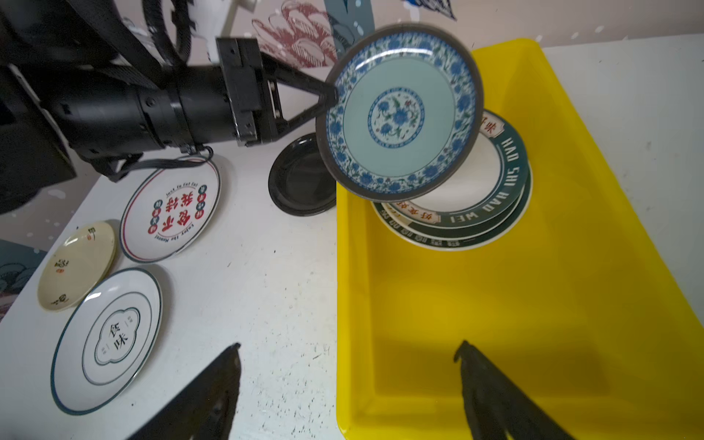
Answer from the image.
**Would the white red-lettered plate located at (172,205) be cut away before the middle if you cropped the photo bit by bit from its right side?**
No.

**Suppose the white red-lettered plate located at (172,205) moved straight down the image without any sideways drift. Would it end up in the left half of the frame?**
Yes.

